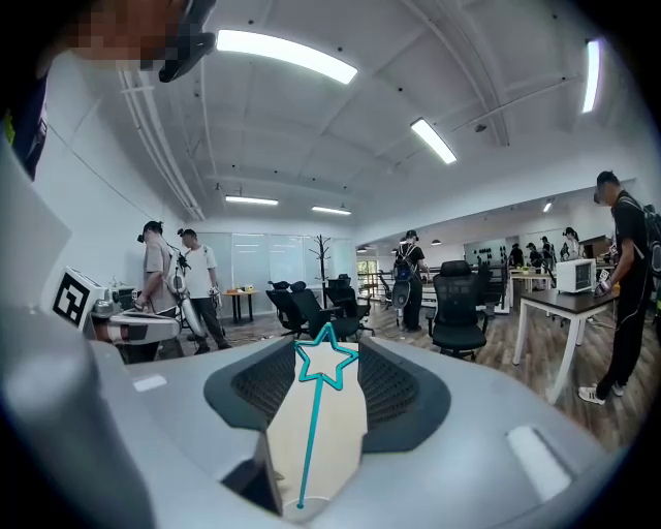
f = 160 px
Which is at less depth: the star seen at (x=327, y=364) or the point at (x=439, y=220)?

the star seen at (x=327, y=364)

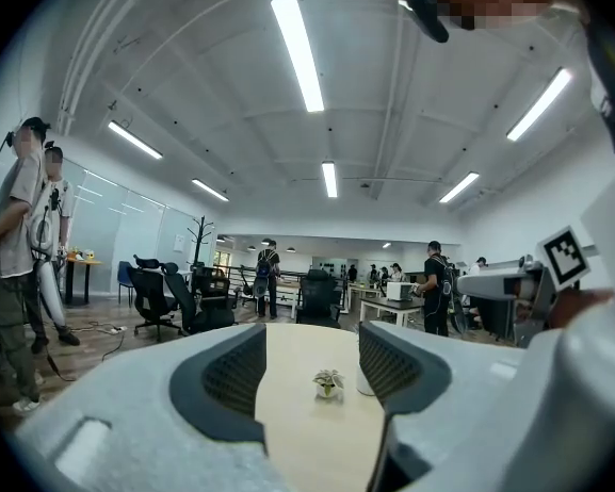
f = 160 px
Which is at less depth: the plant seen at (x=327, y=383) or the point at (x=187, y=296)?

the plant seen at (x=327, y=383)

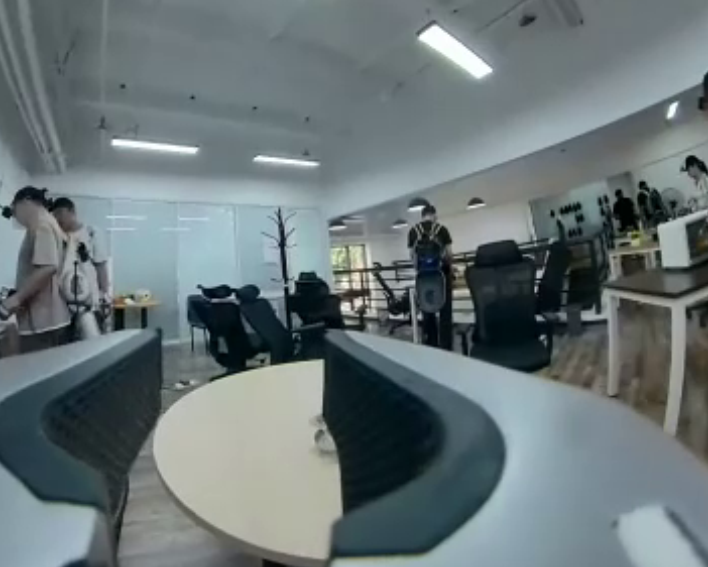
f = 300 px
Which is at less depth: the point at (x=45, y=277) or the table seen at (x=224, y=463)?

the table seen at (x=224, y=463)

